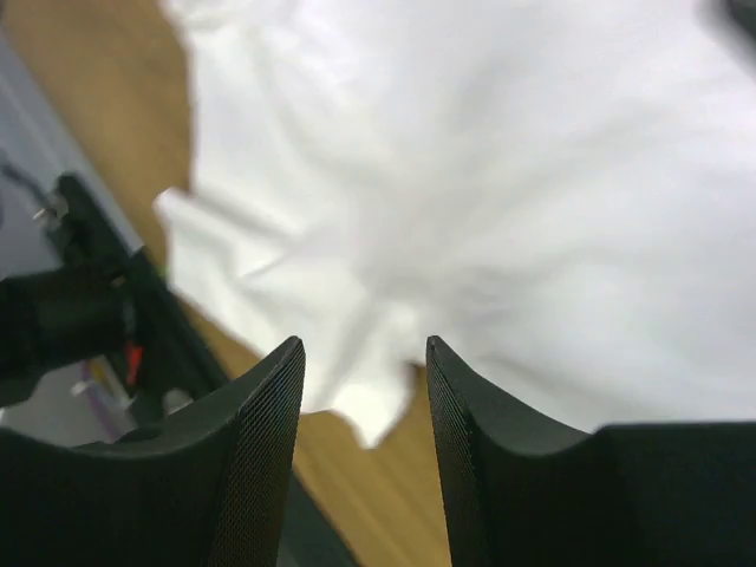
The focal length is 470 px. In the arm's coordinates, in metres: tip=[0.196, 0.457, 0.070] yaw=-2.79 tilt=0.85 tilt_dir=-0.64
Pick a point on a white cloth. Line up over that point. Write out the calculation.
White cloth: at (513, 180)
Going straight down, the gripper lands at: (431, 313)
Offset right in the image ≈ 0.032 m
Offset up in the image ≈ 0.053 m
Image right, in the arm's axes = (cos(yaw), sin(yaw)) = (cos(-2.79), sin(-2.79)) = (-0.939, -0.344)
Image up, in the arm's axes = (-sin(yaw), cos(yaw)) = (0.344, -0.939)
Move = offset right · image right + offset up · image up = 0.032 · (-0.939, -0.344) + 0.053 · (0.344, -0.939) = (-0.012, -0.061) m
Target = tip + move = (0.196, 0.457) + (-0.012, -0.061) = (0.184, 0.396) m
Distance to move = √((-0.012)² + (-0.061)²) = 0.062 m
Lined up before the move (within 0.02 m)? 0.062 ≥ 0.02, so no
